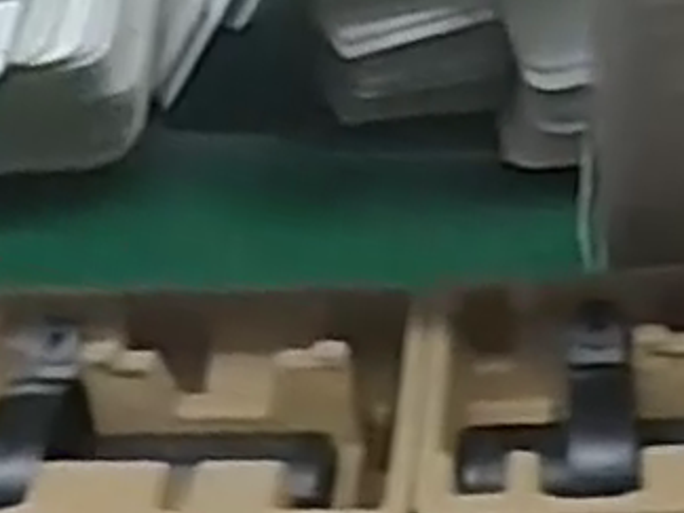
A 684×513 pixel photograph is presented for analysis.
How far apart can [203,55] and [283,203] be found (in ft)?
0.34

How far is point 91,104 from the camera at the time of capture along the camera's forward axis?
91.9 centimetres

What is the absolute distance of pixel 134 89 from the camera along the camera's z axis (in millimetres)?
933

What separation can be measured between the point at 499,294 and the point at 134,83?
14.21 inches

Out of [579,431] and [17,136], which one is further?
[17,136]

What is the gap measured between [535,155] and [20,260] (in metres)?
0.34

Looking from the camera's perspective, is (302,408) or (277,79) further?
(277,79)

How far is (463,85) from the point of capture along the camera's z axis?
918 mm

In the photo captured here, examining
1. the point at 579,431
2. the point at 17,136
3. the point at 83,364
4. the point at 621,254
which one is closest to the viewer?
the point at 579,431

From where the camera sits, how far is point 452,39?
91.9 centimetres

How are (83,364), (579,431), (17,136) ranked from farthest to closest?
1. (17,136)
2. (83,364)
3. (579,431)

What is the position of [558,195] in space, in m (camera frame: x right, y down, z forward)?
(0.131, -0.037, 0.914)

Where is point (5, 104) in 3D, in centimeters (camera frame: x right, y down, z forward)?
(-19.3, -8.7, 90.2)

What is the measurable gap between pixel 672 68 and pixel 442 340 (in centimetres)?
16.5

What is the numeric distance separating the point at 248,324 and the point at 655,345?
178 mm

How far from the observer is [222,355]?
2.188 feet

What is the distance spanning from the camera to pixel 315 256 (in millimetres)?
974

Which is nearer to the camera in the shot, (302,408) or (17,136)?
(302,408)

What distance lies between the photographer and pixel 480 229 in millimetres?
938

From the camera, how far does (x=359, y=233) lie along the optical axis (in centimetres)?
96.3

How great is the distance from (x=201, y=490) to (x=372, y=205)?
0.42 m

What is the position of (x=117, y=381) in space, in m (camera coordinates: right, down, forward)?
(-0.093, 0.052, 0.637)

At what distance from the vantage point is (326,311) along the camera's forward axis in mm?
652
